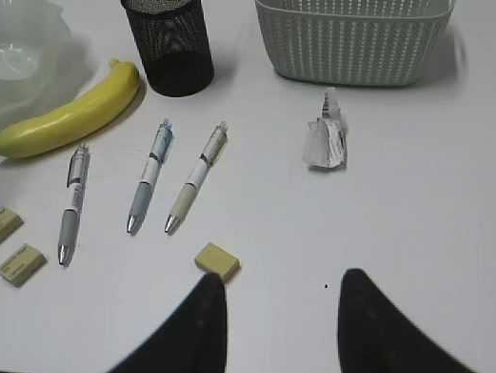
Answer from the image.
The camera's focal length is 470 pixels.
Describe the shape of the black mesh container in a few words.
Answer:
Round and cylindrical
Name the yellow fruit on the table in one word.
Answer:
Banana
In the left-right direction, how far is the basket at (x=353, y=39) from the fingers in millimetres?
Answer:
right 78
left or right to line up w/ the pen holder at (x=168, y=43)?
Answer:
left
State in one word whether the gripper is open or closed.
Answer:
Open
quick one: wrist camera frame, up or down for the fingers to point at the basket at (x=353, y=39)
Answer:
up
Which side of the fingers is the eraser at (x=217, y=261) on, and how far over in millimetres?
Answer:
left 50
